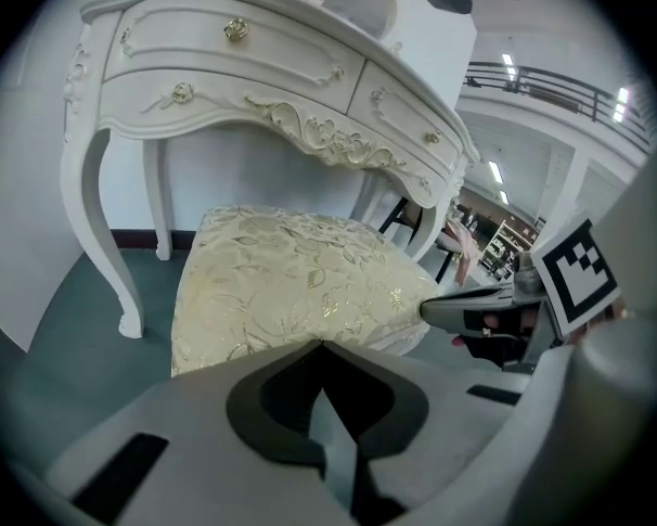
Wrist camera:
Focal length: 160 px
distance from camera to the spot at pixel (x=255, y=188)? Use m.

It's 0.62 m away.

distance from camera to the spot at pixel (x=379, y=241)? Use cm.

I'd say 26 cm.

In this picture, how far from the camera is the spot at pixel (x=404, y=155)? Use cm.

It's about 30 cm away.

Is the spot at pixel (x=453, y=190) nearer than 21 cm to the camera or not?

No.

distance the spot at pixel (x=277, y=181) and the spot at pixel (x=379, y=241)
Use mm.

~576 mm

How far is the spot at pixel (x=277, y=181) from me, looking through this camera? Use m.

Around 0.64 m.

